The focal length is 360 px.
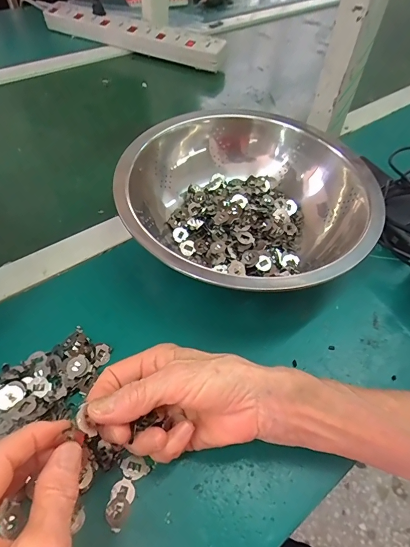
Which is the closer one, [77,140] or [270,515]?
[270,515]

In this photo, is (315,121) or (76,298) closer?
(76,298)

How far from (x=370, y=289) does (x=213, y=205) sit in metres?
0.194

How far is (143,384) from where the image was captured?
0.226 metres

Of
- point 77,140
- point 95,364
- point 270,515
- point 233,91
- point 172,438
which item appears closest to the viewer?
point 172,438

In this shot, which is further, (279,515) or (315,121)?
(315,121)

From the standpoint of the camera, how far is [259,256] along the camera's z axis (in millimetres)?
375

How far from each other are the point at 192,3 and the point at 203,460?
1055mm

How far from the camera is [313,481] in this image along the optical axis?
0.874ft

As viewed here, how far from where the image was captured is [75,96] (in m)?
0.597

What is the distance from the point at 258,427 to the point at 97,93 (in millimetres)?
593

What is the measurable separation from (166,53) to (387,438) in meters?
0.717

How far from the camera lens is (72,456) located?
0.205 m

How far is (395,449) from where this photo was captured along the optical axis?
248 mm

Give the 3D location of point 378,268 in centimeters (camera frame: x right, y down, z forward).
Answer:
(19.3, -0.6, 39.9)

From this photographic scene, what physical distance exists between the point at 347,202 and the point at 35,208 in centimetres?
36.3

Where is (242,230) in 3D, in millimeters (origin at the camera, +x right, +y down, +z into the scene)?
(41, -47, 392)

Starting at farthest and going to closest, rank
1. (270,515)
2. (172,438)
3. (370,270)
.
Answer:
1. (370,270)
2. (270,515)
3. (172,438)

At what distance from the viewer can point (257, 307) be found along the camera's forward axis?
347 mm

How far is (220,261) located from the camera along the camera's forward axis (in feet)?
1.229

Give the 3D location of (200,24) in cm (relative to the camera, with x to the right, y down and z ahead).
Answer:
(-1.1, -57.5, 83.1)

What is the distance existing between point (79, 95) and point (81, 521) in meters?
0.599

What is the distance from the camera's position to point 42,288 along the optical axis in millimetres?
358
